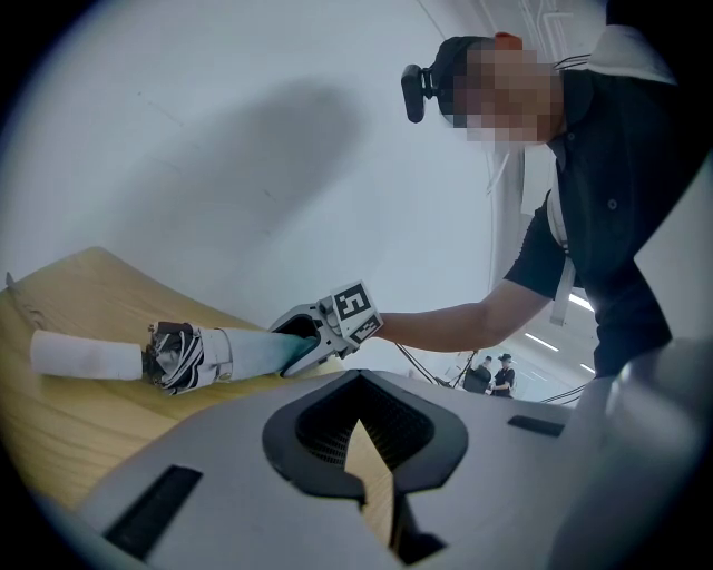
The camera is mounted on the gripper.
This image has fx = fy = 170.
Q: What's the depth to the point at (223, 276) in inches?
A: 10.7in
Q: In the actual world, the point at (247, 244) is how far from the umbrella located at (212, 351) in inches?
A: 8.6in
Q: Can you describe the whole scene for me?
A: A person in a dark short-sleeved shirt and a cap leans over a wooden surface, holding a grey gripper with black-and-white markers on it. The gripper is at one end of a folded umbrella with pale and teal parts, next to a plain white wall. Part of another gripper fills the foreground, and other people can be seen far in the background.
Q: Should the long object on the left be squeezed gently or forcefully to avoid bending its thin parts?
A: Gently
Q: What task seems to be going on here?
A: Someone seems to be using a hand-held gripper to handle a folded umbrella.
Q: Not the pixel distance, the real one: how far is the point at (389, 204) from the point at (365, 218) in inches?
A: 3.8in
